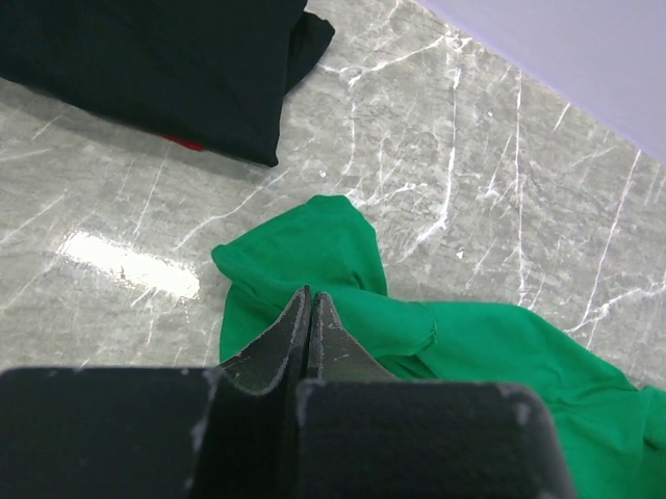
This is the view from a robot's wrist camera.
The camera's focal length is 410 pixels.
The point at [314, 29] has a depth from the camera of 0.397m.
In camera coordinates, the point at [117, 89] has a depth of 0.296m.
The distance of the point at [498, 321] from the point at [585, 414] is about 0.172m.
The estimated distance from the point at [314, 29] to the point at [507, 238] is 0.314m.
